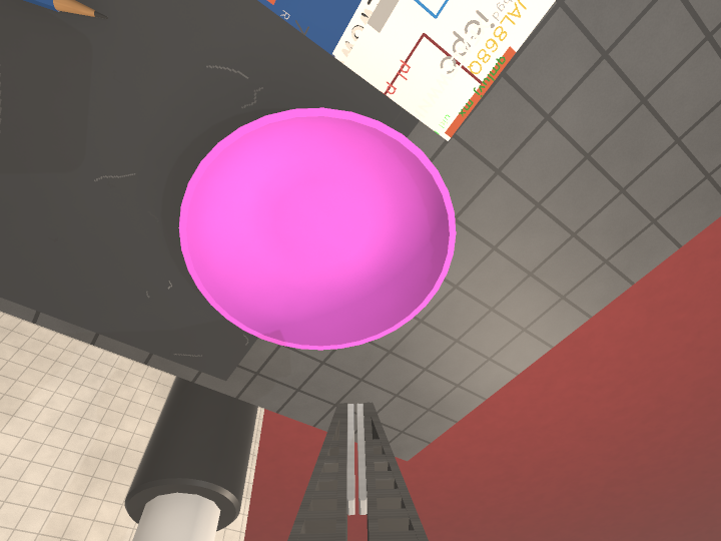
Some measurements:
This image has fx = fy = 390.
Seen from the camera, the bowl at (x=317, y=228) lies at a depth of 20.4 centimeters.
Seen from the camera, the surface at (x=462, y=378) lies at a depth of 28.3 centimeters.
Seen from the camera, the surface at (x=459, y=434) lies at a depth of 169.6 centimeters.
Seen from the camera, the surface at (x=249, y=155) lies at a depth of 17.1 centimeters.
Seen from the camera, the surface at (x=488, y=19) lies at a depth of 16.1 centimeters.
Seen from the camera, the surface at (x=644, y=378) lies at a depth of 157.8 centimeters.
